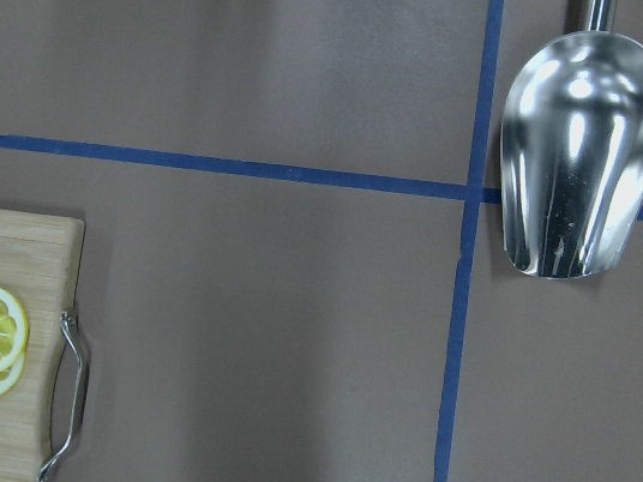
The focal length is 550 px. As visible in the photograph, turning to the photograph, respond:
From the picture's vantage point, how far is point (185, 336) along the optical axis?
1.229 feet

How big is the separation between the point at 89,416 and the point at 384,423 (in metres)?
0.200

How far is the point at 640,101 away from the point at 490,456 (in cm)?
23.6

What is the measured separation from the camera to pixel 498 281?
365 millimetres

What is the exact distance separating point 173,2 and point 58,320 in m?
0.232

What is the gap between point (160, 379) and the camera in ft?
1.225

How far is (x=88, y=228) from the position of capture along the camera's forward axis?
0.383 meters

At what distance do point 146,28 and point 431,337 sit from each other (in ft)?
0.951

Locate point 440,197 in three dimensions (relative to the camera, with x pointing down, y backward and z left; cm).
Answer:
(-2.9, -37.1, -8.0)

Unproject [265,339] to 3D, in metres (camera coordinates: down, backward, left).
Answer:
(0.067, -0.372, 0.038)

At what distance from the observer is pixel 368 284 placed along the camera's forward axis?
1.214 ft

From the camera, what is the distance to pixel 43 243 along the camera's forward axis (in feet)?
1.205

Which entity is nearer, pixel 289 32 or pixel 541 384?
pixel 541 384

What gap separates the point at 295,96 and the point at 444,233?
13.7 centimetres

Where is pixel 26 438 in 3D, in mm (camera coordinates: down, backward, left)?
(130, -360, 193)

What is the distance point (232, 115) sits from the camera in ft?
1.257

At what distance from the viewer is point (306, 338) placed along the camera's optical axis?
370 mm

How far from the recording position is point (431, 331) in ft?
1.199

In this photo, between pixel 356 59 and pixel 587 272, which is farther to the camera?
pixel 356 59

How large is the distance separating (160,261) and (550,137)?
263 mm
